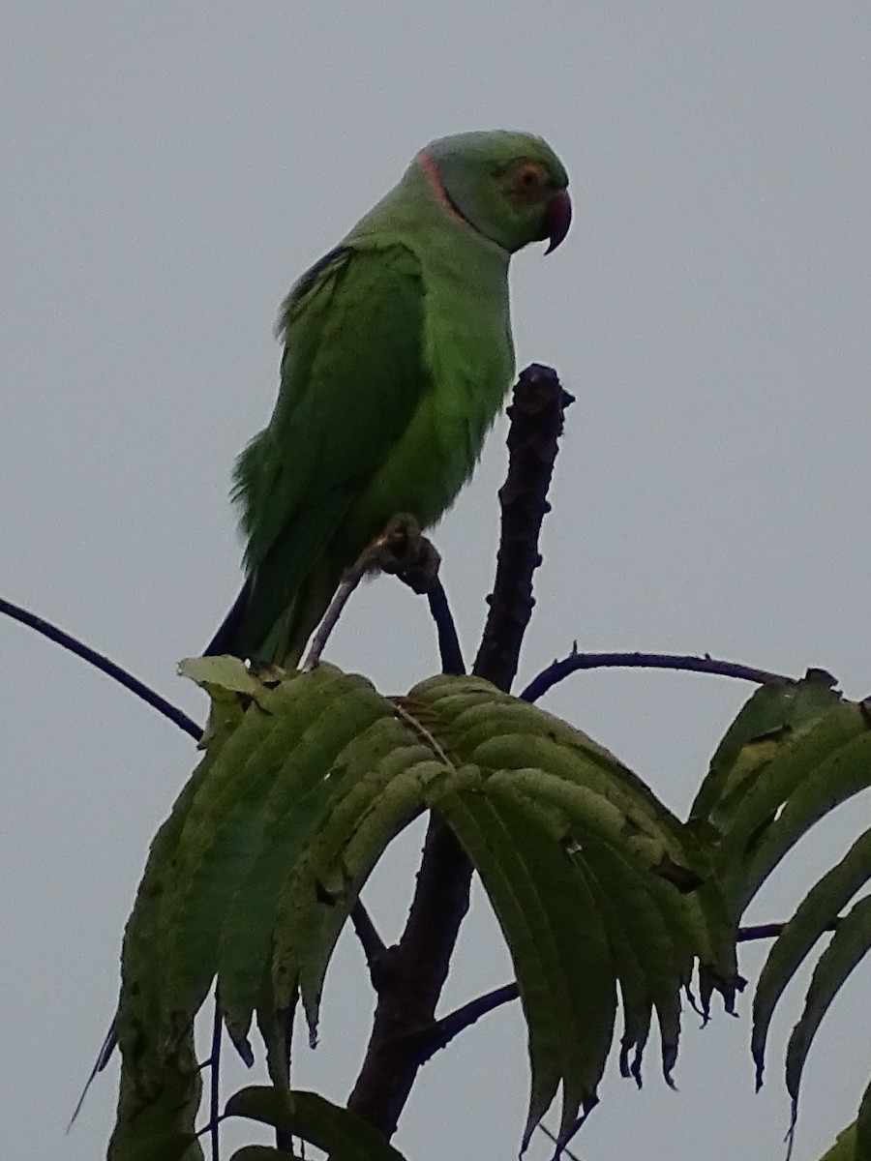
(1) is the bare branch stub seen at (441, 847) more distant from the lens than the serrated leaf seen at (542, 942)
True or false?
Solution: True
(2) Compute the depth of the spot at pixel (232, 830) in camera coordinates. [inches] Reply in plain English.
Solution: The distance from the camera to the spot at pixel (232, 830) is 28.2 inches.
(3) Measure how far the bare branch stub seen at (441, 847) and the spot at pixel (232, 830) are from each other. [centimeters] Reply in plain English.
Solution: The spot at pixel (232, 830) lies at a distance from the bare branch stub seen at (441, 847) of about 14.9 centimeters.
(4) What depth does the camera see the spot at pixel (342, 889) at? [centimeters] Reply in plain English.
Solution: The distance from the camera to the spot at pixel (342, 889) is 69.7 centimeters.
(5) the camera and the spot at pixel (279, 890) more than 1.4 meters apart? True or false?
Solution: False
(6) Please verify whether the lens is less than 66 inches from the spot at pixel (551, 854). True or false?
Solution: True
